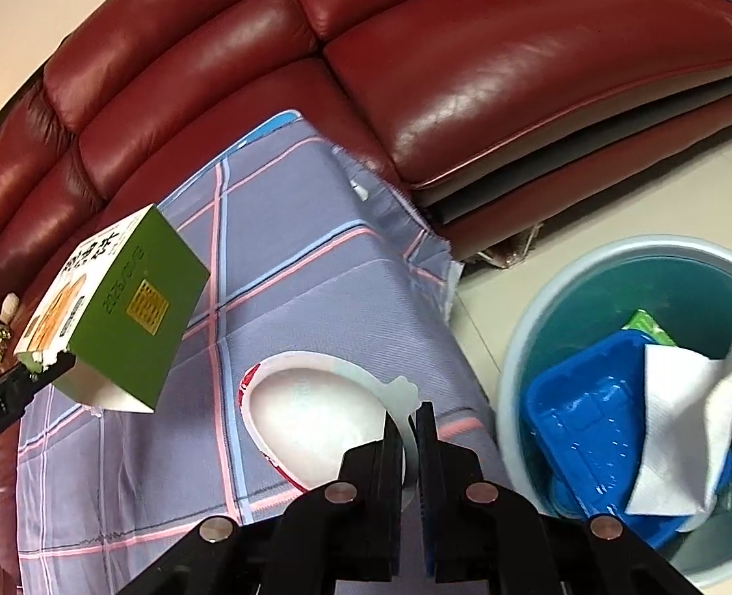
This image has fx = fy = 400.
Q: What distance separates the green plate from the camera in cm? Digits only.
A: Not visible.
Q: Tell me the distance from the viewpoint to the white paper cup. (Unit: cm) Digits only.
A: 12.8
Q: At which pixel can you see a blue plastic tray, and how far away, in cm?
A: (582, 424), 26.4 centimetres
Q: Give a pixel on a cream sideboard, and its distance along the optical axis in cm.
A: No cream sideboard visible.
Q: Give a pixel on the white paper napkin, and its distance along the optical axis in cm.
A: (686, 424), 19.7 centimetres
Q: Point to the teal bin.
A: (701, 303)
